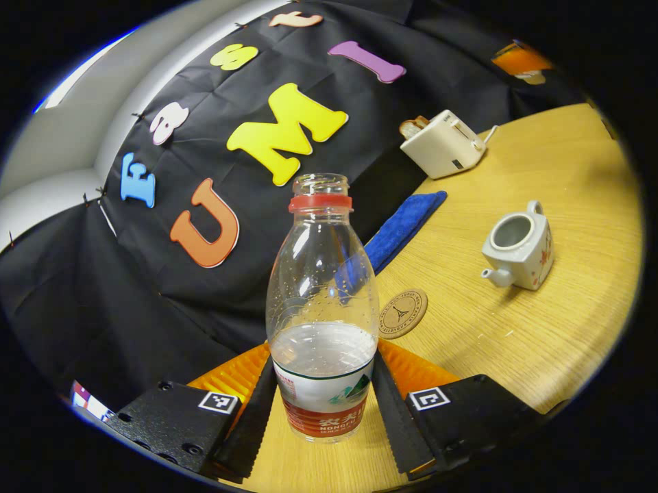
(1) The surface at (378, 104) — depth, in metres? Tell me briefly.
Solution: Around 0.535 m.
(2) Could you figure out which of the surface at (190, 271) and the coaster located at (402, 313) is farther away? Tell me briefly.
Solution: The farther one is the surface at (190, 271).
(3) Is the distance from the camera to the surface at (262, 372) greater than the distance to the surface at (315, 161)? (yes/no)
Solution: No
(4) Tell me the distance between the camera and the surface at (415, 380). Answer in metres. Tell me briefly.
Solution: Around 0.078 m.
(5) Estimate the true distance between the coaster located at (402, 313) and the surface at (410, 151). Answer in metres. Tell me briefly.
Solution: About 0.498 m apart.
(6) Say the depth of the surface at (410, 151). Answer in metres. Tell me briefly.
Solution: Its depth is about 0.536 m.
